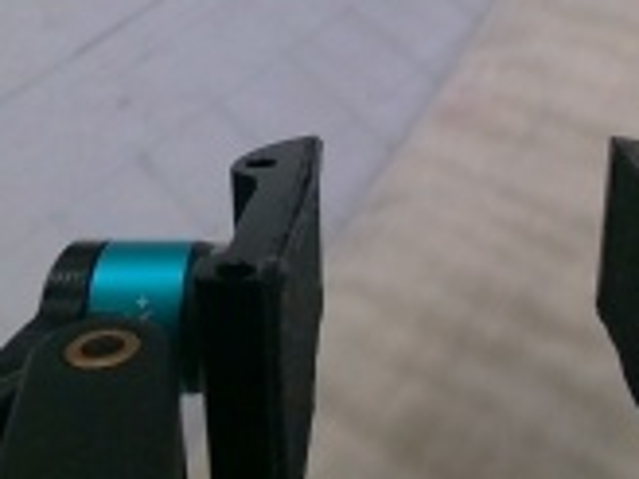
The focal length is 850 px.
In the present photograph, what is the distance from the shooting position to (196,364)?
0.079 meters

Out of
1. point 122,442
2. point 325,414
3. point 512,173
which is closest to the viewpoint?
point 122,442

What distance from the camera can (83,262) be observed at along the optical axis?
0.273 ft

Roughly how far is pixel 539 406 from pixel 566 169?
0.165 ft

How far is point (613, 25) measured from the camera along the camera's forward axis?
0.188 m

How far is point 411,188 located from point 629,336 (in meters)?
0.079

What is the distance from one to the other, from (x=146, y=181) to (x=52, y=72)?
0.122ft

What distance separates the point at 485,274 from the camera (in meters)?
0.160

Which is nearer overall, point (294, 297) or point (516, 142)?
point (294, 297)

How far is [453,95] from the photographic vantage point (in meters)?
0.180

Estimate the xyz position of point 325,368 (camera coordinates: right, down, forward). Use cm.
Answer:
(0.1, 2.3, 15.4)

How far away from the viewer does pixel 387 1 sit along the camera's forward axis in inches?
7.60

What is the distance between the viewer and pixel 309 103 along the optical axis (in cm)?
18.1

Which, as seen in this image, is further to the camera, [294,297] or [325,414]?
[325,414]

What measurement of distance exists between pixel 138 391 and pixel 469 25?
14.5 cm

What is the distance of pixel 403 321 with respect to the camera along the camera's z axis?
15.7 centimetres

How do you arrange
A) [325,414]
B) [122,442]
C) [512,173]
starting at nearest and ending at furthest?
[122,442] < [325,414] < [512,173]

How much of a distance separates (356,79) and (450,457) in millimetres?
82

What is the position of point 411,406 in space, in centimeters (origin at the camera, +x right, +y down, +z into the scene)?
(1.6, 2.9, 15.0)

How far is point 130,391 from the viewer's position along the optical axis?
0.066 metres

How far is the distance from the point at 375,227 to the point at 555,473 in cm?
5.5

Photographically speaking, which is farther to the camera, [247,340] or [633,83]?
[633,83]

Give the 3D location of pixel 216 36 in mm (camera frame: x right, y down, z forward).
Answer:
(-23, -46, 191)
